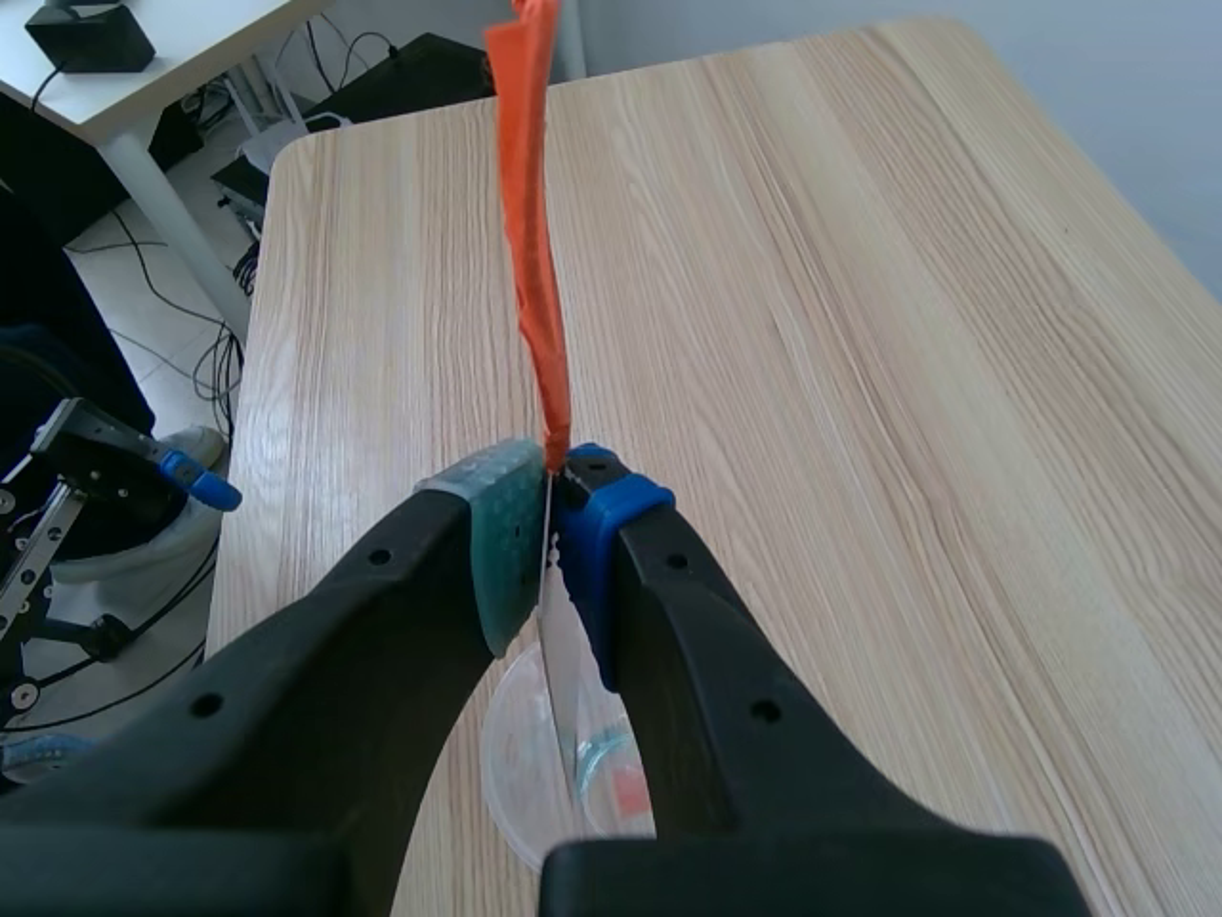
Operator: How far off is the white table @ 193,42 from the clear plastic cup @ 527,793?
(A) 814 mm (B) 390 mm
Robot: (A)
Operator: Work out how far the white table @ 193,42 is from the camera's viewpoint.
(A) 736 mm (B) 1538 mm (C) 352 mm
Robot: (A)
